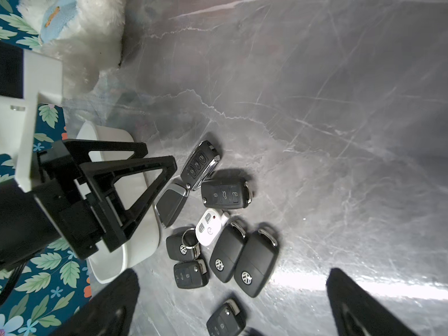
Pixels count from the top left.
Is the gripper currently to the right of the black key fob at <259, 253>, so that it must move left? No.
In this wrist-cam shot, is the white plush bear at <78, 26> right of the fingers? No.
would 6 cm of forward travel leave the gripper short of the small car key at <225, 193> Yes.
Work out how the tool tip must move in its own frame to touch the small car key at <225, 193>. Left 0.1 cm / down 3.2 cm / forward 11.9 cm.
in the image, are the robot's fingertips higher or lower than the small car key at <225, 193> Lower.
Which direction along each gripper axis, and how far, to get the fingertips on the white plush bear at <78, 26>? Left 22.9 cm / up 13.8 cm / forward 29.4 cm.
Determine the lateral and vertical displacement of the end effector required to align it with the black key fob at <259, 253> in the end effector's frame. Right 3.4 cm / down 7.0 cm.
